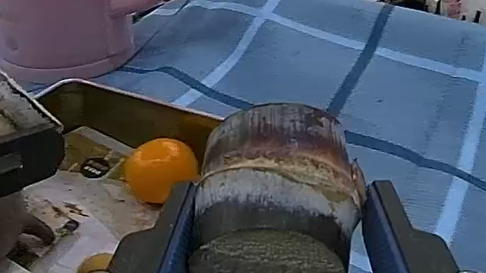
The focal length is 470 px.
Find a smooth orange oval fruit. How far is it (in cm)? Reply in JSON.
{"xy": [156, 165], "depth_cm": 23.8}
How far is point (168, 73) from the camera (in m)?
0.388
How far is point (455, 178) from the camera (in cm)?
28.7
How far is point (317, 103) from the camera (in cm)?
35.3
